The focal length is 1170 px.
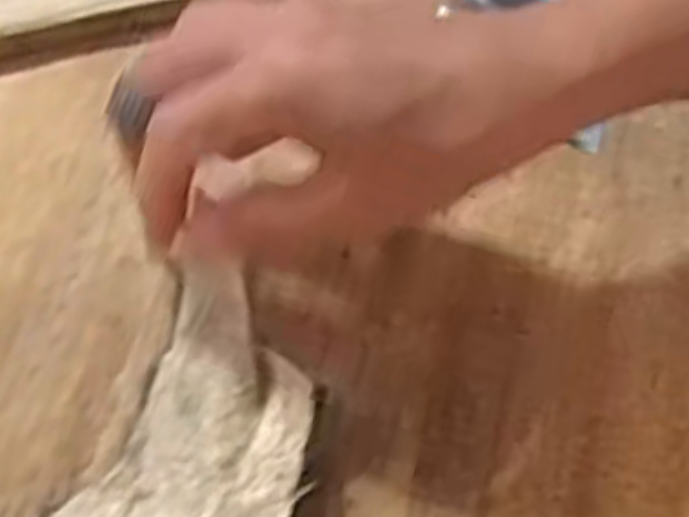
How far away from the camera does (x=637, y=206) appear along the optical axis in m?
0.395

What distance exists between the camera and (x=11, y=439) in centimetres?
35.5

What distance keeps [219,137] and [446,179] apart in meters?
0.062

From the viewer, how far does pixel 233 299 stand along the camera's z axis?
0.353 meters

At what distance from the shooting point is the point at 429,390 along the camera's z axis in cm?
36.1

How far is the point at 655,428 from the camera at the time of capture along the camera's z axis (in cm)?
35.8

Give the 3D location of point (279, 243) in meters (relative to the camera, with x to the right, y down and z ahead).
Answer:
(-0.018, -0.005, 0.326)

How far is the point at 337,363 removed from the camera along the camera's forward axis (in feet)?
1.196

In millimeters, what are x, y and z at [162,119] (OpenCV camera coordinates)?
(-49, -38, 319)

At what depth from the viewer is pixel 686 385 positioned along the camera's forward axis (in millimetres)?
365

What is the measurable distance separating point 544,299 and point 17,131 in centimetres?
19.0

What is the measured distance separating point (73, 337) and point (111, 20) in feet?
0.407

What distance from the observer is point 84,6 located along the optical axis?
0.424 m

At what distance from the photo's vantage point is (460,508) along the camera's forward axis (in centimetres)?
34.3

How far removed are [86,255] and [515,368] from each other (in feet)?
0.468

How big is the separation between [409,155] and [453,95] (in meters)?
0.020

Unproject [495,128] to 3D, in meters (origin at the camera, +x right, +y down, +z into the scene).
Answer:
(0.040, -0.034, 0.304)
